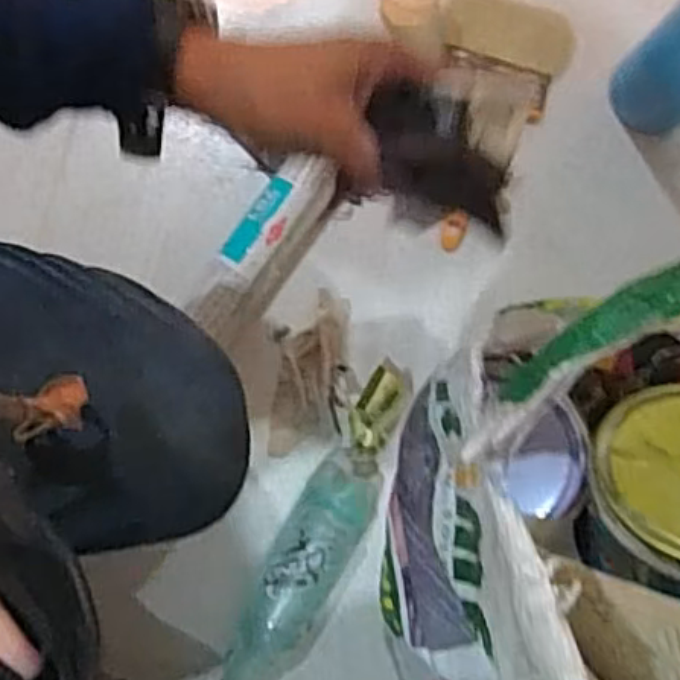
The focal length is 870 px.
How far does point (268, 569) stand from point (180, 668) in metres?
0.122

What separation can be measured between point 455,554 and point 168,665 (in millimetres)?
396

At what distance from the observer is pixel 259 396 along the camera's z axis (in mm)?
729

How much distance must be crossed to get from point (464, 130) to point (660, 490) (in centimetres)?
19.1

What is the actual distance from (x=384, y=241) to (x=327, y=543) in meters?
0.250

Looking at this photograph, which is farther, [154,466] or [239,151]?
[239,151]

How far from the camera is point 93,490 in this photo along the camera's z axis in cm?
44.3

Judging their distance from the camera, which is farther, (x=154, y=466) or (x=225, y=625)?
(x=225, y=625)

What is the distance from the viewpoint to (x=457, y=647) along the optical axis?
51.7 cm

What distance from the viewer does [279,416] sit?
0.724 meters

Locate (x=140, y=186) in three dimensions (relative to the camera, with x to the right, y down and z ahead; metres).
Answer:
(-0.172, -0.133, 0.736)

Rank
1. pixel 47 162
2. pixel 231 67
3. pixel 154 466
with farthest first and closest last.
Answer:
pixel 47 162 > pixel 154 466 > pixel 231 67

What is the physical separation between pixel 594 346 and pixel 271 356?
474 millimetres

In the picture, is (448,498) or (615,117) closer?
(448,498)

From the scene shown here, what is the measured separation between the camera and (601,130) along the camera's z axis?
75.0 centimetres

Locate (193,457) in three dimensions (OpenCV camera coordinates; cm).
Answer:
(-7.6, 5.9, 45.9)

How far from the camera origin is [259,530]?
72.3 centimetres

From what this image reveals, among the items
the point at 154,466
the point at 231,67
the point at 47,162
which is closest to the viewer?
the point at 231,67

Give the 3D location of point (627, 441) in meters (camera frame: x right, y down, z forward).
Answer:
(0.140, 0.048, 0.433)

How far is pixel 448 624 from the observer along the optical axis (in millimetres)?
517

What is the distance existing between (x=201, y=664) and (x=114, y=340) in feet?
1.215

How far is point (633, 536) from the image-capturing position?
0.399 m

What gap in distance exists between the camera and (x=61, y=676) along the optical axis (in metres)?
0.327
